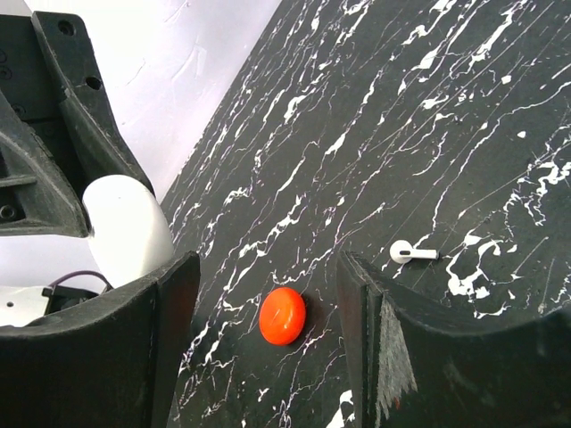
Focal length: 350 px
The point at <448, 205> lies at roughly 9.5in from the camera.
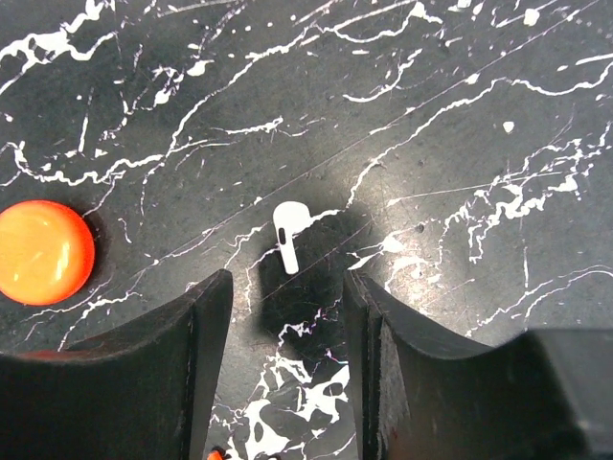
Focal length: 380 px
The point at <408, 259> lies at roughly 6.8in from the camera.
